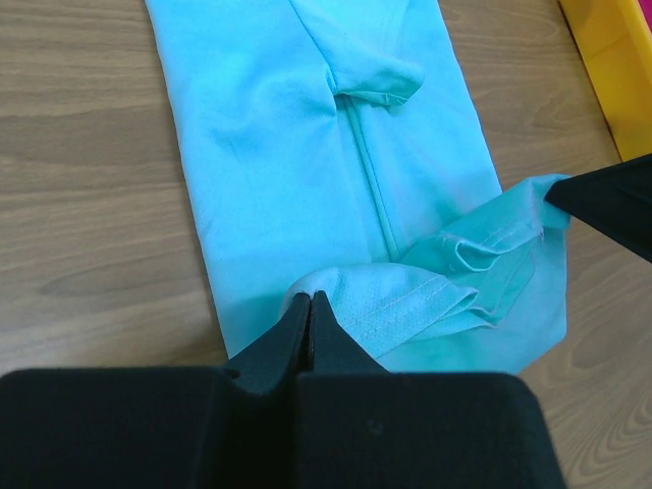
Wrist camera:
Along the optical axis, the surface at x=553, y=52 is offset behind the surface at x=379, y=310 by 9 in.
Along the optical axis, the surface at x=386, y=170 is offset behind the surface at x=619, y=186 by 2 in.
Measured from the camera, the surface at x=133, y=348 is 7 in away.
As far as I can tell, the surface at x=498, y=227 is 8 in from the camera.
The segment joining the surface at x=386, y=170 and the surface at x=498, y=227 has a length of 3 in.
As far as I can tell, the surface at x=429, y=301 is 7 in from the camera.
